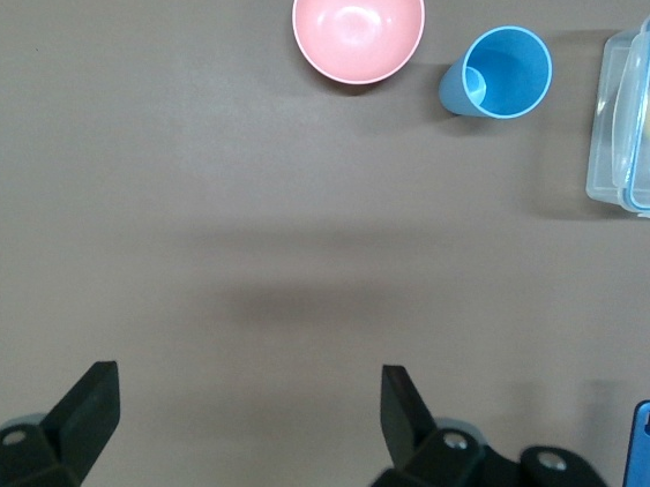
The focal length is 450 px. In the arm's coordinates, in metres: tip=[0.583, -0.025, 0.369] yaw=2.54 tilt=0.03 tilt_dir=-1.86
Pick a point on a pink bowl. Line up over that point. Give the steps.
Pink bowl: pixel (358, 14)
Going straight down, the gripper lands at: (274, 235)
Error right in the picture ≈ 0.096 m
Error up in the picture ≈ 0.245 m
Picture right, in the arm's axes = (cos(yaw), sin(yaw)) = (cos(2.54), sin(2.54)) = (-0.824, 0.566)
Picture up, in the arm's axes = (-sin(yaw), cos(yaw)) = (-0.566, -0.824)
Move = error right * picture right + error up * picture up = 0.096 * (-0.824, 0.566) + 0.245 * (-0.566, -0.824) = (-0.218, -0.148) m
Target = tip + move = (0.583, -0.025) + (-0.218, -0.148) = (0.365, -0.173) m
Distance to move = sqrt((-0.218)^2 + (-0.148)^2) = 0.263 m
Lined up before the move (within 0.02 m)? 0.263 >= 0.02, so no
